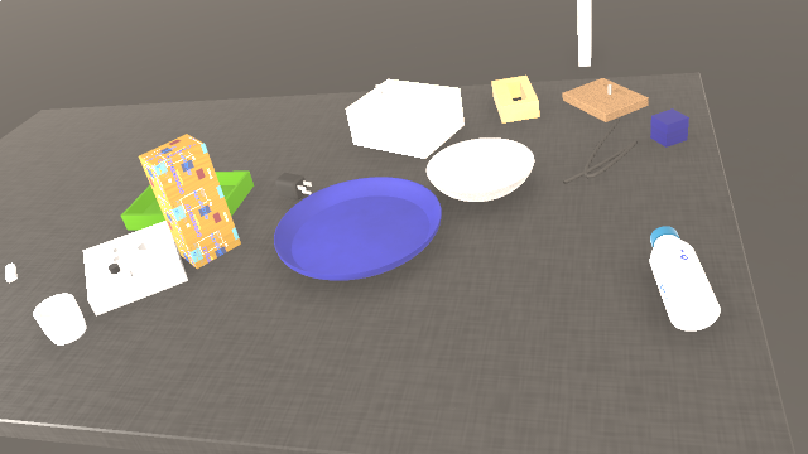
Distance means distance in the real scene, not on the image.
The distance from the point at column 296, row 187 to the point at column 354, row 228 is 137 mm.
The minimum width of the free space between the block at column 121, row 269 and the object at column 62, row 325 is 13 mm.
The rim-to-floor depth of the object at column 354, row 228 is 20 mm.
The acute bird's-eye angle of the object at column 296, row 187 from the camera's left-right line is 32°.
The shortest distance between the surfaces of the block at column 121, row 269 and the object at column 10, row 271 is 103 mm.
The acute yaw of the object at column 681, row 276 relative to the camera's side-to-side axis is 86°.
